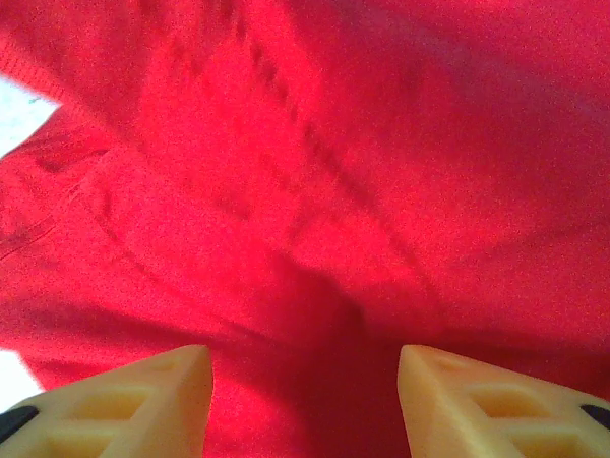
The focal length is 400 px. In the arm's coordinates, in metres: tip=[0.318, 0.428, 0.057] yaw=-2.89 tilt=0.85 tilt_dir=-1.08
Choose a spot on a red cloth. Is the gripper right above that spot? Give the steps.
Red cloth: at (304, 173)
Spot straight below the gripper: (333, 365)
Offset right in the image: about -0.006 m
Offset up in the image: about 0.062 m
Image right, in the arm's axes = (cos(yaw), sin(yaw)) = (cos(-2.89), sin(-2.89)) = (-0.969, -0.249)
Image up, in the arm's axes = (-sin(yaw), cos(yaw)) = (0.249, -0.969)
Move = offset right * image right + offset up * image up = -0.006 * (-0.969, -0.249) + 0.062 * (0.249, -0.969) = (0.021, -0.059) m
Target = tip + move = (0.318, 0.428) + (0.021, -0.059) = (0.339, 0.369) m
Length of the move = sqrt(0.021^2 + (-0.059)^2) = 0.063 m
Lined up (within 0.02 m)? 0.063 >= 0.02, so no
